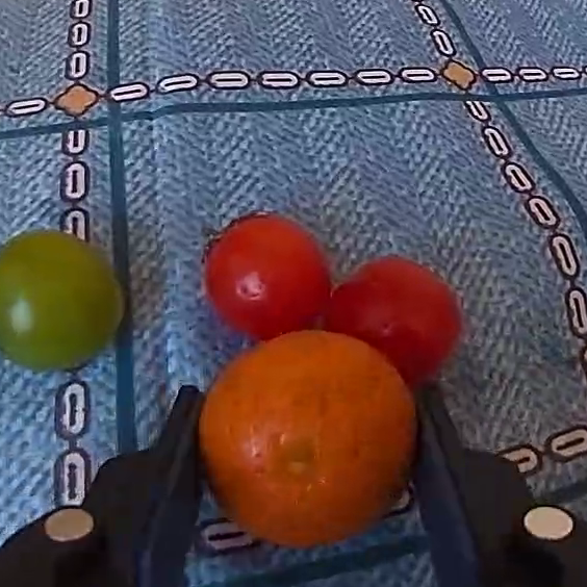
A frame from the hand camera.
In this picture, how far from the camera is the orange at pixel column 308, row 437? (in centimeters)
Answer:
About 9.6 centimeters.
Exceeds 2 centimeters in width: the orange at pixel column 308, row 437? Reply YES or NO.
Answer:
YES.
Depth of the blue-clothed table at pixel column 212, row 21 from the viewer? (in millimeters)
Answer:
About 207 millimeters.
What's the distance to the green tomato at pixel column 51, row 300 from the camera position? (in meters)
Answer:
About 0.116 meters.
